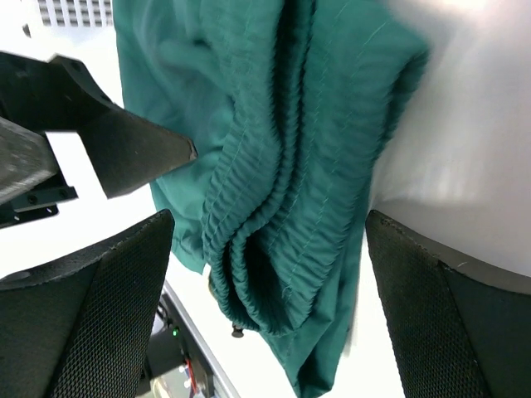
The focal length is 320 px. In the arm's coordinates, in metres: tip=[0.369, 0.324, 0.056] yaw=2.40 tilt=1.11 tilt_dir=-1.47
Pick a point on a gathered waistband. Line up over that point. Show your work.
Gathered waistband: at (307, 174)
Going straight down, the gripper lands at: (305, 222)
Error right in the image ~ -0.002 m
Error up in the image ~ 0.024 m
Image right, in the arm's axes = (cos(yaw), sin(yaw)) = (cos(2.40), sin(2.40)) = (-0.737, 0.675)
Image up, in the arm's axes = (-sin(yaw), cos(yaw)) = (-0.675, -0.737)
Move = error right * image right + error up * image up = -0.002 * (-0.737, 0.675) + 0.024 * (-0.675, -0.737) = (-0.015, -0.019) m
New position = tip + move = (0.369, 0.324) + (-0.015, -0.019) = (0.354, 0.305) m
Length of the move = sqrt((-0.015)**2 + (-0.019)**2) = 0.024 m
Lined up before moving (within 0.02 m)? 0.024 >= 0.02, so no
